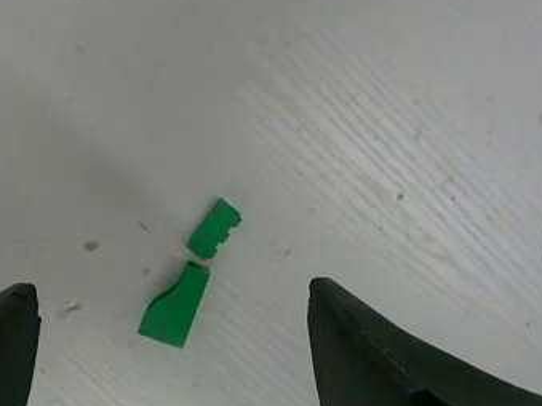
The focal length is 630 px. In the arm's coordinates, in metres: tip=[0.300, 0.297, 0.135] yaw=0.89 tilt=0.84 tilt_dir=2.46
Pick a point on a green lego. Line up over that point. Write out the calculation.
Green lego: pixel (168, 318)
Going straight down, the gripper lands at: (183, 250)
Gap right in the picture ≈ -0.005 m
Gap up in the picture ≈ -0.025 m
Picture right, in the arm's axes = (cos(yaw), sin(yaw)) = (cos(0.89), sin(0.89)) = (0.629, 0.777)
Picture up, in the arm's axes = (-sin(yaw), cos(yaw)) = (-0.777, 0.629)
Move = gap right × picture right + gap up × picture up = -0.005 × (0.629, 0.777) + (-0.025) × (-0.777, 0.629) = (0.016, -0.020) m
New position = tip + move = (0.300, 0.297) + (0.016, -0.020) = (0.316, 0.277) m
Length of the move = √(0.016² + (-0.020)²) = 0.026 m
Already lined up (within 0.02 m)? 0.026 ≥ 0.02, so no
